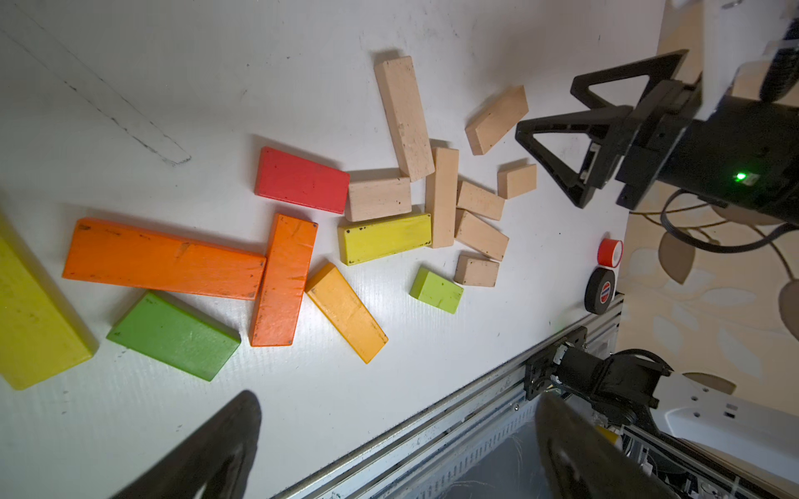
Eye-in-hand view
which one closer to gripper, the yellow plank near (328, 290) or the long orange block near (123, 255)?
yellow plank
The red block near (295, 181): how far in front of the fingers, along the direction the hand points? Measure in cm. A rough figure will do.
12
Left or right of the gripper: the red block near (295, 181)?
left
